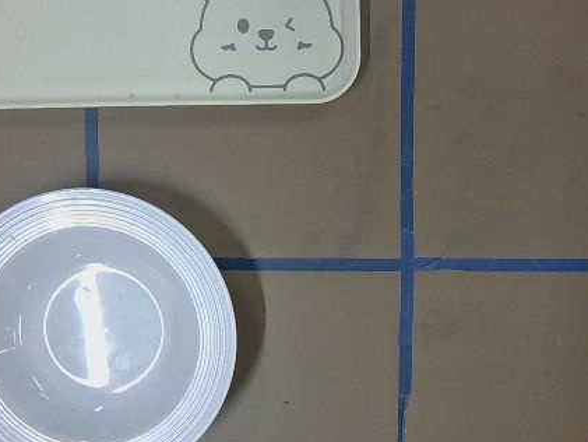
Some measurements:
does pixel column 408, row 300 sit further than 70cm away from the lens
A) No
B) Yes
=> A)
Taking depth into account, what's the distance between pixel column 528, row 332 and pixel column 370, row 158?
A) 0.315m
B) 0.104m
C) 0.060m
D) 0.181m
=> D)
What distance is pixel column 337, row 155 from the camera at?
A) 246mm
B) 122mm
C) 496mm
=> C)
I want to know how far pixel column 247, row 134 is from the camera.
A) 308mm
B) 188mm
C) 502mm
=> C)
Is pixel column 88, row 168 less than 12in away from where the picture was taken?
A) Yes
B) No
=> B)
